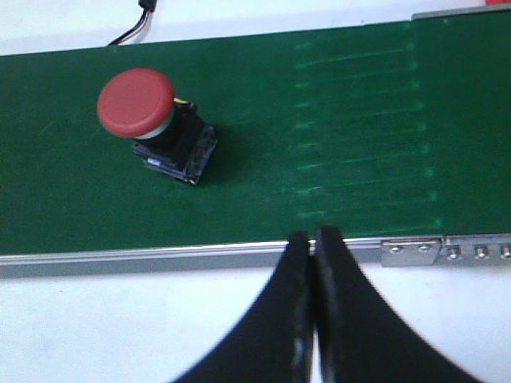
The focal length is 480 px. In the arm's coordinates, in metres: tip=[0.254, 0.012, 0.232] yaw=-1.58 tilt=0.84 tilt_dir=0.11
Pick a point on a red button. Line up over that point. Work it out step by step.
Red button: at (135, 101)
Spot straight below the gripper: (363, 330)
Error right in the picture: about -0.096 m
Error up in the picture: about 0.096 m
Picture right, in the arm's axes = (cos(yaw), sin(yaw)) = (cos(-1.58), sin(-1.58)) = (-0.009, -1.000)
Picture up, in the arm's axes = (-sin(yaw), cos(yaw)) = (1.000, -0.009)
Move = error right * picture right + error up * picture up = -0.096 * (-0.009, -1.000) + 0.096 * (1.000, -0.009) = (0.097, 0.095) m
Goal = tip + move = (0.254, 0.012) + (0.097, 0.095) = (0.351, 0.107) m
Distance to move = sqrt(0.097^2 + 0.095^2) = 0.136 m
Lined up before moving (within 0.02 m)? 0.136 >= 0.02, so no
